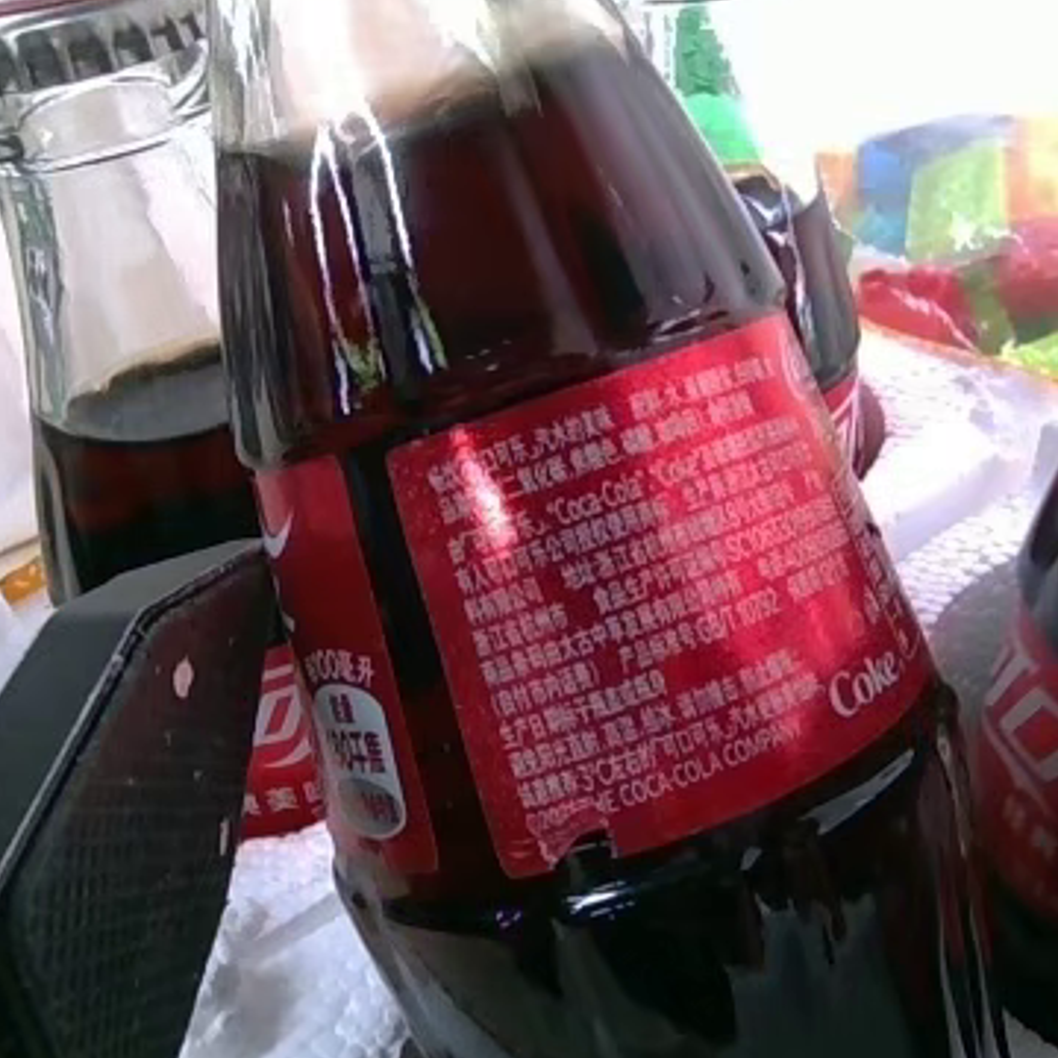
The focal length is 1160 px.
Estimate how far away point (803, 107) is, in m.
0.20
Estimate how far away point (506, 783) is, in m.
0.08
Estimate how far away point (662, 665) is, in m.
0.08
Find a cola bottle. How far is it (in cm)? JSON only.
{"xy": [636, 709], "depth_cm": 7.8}
